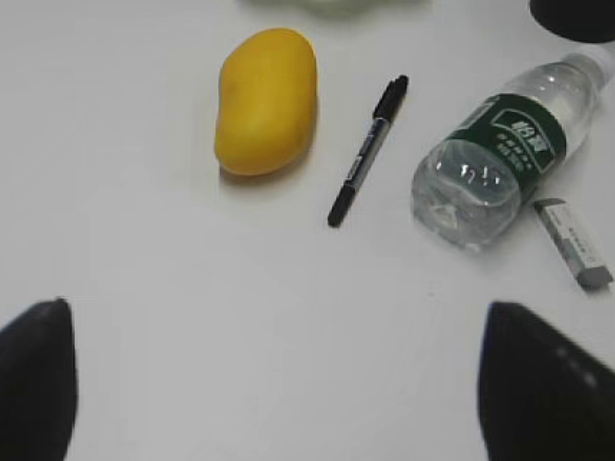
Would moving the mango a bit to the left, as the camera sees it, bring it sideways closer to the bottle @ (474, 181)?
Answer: no
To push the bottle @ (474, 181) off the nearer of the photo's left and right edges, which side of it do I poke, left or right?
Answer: left
